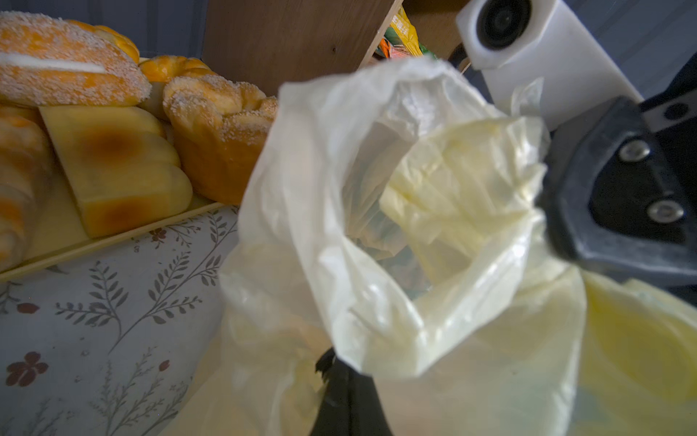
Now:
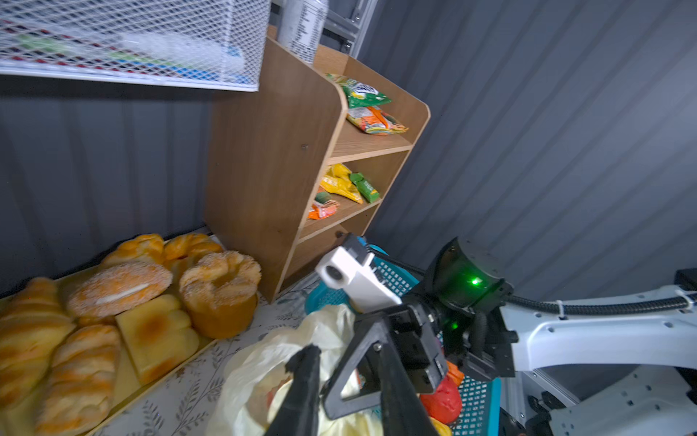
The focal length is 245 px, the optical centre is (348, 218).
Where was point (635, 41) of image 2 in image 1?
out of view
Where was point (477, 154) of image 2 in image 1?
[601, 37]
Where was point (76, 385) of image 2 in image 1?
out of view
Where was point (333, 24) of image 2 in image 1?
out of view
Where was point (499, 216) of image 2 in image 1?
hidden
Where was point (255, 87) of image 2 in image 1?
out of view
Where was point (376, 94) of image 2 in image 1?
out of view
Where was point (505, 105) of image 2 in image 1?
out of view
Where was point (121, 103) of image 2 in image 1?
out of view
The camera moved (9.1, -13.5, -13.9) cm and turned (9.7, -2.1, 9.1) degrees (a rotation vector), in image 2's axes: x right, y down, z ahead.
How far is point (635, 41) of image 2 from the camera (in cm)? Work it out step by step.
Same point in image 1: out of view, so can't triangulate
Depth ~ 41.7 cm
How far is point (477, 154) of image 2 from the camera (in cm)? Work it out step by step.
Same point in image 1: (601, 37)
Lens distortion: small, but non-square pixels can throw off triangulation
Depth ~ 58.6 cm
